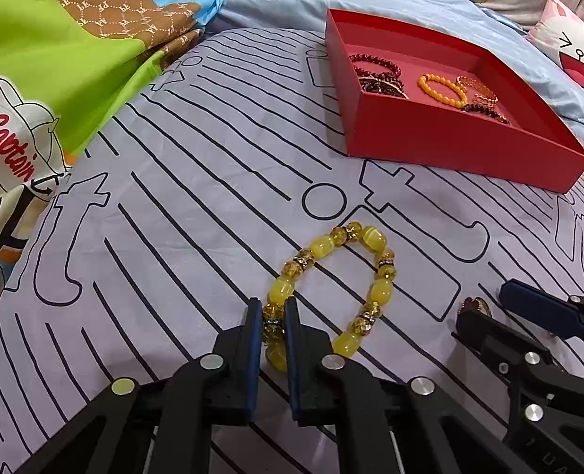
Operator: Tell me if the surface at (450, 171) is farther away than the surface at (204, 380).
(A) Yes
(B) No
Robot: (A)
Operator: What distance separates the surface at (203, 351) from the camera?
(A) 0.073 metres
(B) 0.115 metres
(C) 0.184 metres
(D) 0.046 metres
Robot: (B)
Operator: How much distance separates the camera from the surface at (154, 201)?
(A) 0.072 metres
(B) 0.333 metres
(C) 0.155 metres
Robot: (C)
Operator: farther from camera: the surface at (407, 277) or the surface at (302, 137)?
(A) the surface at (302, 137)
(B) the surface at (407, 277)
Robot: (A)
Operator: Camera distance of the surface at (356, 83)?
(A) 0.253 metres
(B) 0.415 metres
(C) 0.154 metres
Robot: (C)
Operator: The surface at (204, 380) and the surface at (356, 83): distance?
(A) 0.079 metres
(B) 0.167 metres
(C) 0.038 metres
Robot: (B)
